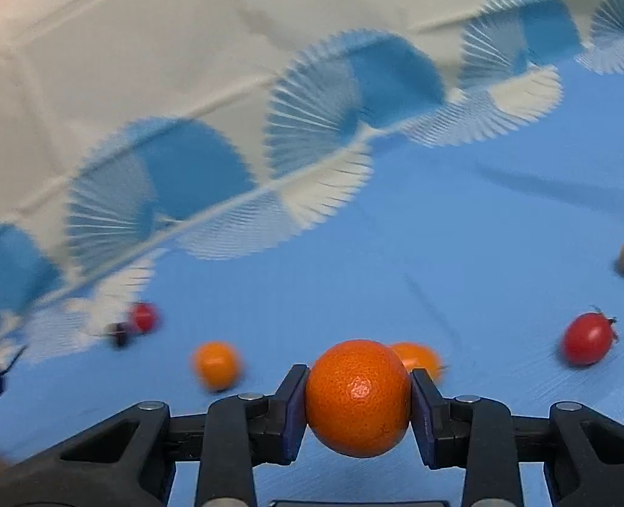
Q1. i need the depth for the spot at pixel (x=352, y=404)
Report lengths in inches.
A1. 4.5 in

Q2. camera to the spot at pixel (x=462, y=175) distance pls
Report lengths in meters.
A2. 0.450 m

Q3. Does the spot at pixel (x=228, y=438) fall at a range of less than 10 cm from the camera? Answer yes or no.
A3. yes

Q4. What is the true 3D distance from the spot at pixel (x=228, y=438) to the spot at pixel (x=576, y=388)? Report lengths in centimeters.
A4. 22.1 cm

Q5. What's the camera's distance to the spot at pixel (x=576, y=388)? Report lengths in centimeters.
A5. 22.0 cm

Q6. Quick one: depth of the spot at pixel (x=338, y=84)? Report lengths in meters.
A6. 0.580 m

